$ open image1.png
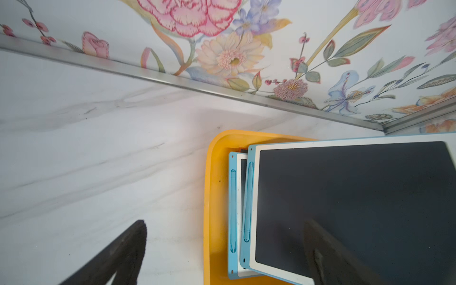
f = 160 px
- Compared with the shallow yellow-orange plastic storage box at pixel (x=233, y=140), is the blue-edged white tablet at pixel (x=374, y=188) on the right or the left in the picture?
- Right.
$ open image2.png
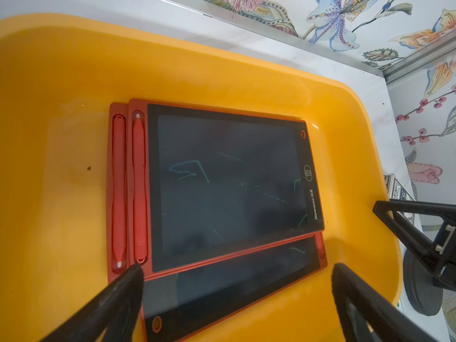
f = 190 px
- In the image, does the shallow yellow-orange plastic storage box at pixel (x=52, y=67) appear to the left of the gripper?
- Yes.
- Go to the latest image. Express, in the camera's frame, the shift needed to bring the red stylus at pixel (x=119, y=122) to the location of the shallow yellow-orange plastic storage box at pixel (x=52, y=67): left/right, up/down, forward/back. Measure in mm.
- 21 mm to the left; 26 mm up; 37 mm back.
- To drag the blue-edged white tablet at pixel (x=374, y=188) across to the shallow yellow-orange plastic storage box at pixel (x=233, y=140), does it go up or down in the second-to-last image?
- Up.
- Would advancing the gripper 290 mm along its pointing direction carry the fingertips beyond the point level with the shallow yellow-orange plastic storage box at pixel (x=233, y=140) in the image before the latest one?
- Yes.
